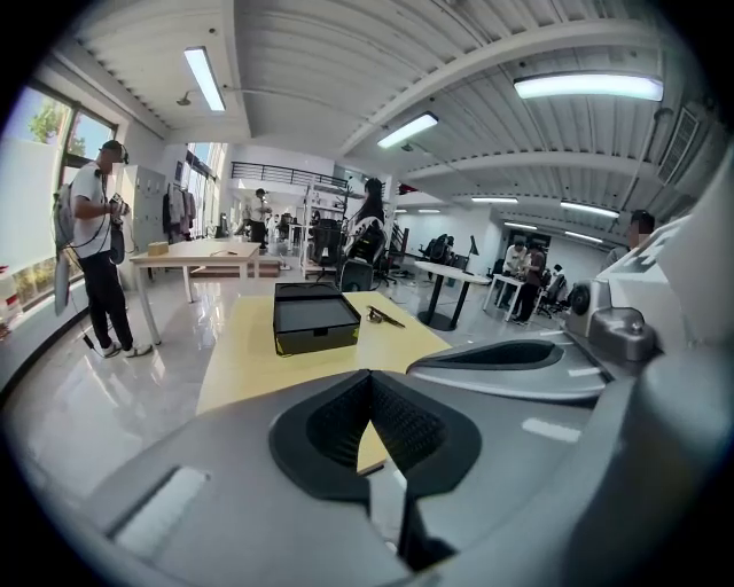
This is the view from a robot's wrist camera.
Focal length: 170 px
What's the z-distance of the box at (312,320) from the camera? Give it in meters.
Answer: ~0.767 meters.
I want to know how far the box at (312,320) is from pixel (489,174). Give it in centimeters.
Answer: ~795.7 centimeters.
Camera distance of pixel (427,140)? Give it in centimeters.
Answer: ~429.0 centimeters.
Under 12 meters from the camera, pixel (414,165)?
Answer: Yes.
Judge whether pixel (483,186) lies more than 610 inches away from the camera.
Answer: No.
